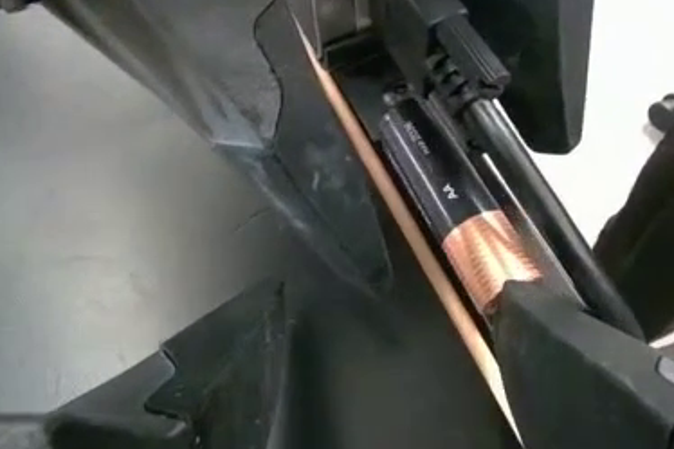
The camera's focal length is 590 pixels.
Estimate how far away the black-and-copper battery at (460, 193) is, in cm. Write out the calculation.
Physical size ≈ 1.4 cm
Opposite edges: (424, 216), (482, 181)
Apparent size = √((482 − 424)² + (216 − 181)²) = 68 px
Depth = focal length × physical size ÷ apparent size = 590 × 1.4 ÷ 68 = 12.1 cm
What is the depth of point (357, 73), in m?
0.139
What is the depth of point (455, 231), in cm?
12.0
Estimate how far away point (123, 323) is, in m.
0.164
